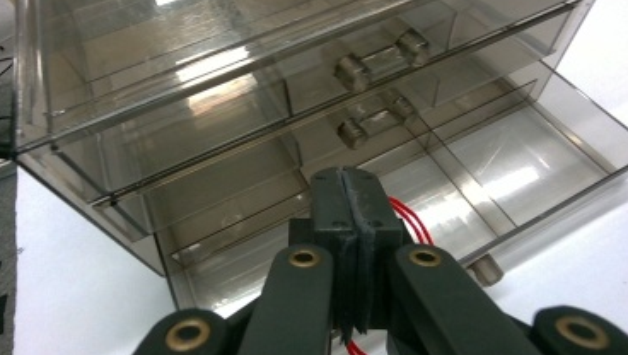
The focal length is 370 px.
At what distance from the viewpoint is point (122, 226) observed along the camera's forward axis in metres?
0.144

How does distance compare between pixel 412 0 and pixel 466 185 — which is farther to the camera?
pixel 466 185

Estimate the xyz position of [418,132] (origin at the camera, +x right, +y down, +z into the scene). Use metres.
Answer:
(0.058, -0.025, 0.206)

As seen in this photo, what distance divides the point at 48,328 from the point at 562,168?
275 millimetres

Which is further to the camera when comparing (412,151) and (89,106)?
(412,151)

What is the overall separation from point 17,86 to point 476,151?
0.209 meters

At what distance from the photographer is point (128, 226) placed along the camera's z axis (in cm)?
14.6

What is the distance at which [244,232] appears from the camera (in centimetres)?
19.2

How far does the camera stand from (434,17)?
0.136 metres

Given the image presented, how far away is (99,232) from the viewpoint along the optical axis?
0.204 meters

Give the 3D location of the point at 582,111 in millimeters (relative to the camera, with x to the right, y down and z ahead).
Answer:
(141, -34, 193)

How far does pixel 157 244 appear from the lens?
162 mm

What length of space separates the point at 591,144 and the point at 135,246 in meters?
0.234

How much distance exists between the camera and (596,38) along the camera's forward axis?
0.834 ft

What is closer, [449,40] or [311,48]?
[311,48]

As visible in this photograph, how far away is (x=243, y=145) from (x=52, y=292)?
13.7 cm

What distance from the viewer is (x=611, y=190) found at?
0.628 ft

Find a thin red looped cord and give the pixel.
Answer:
[413, 221]
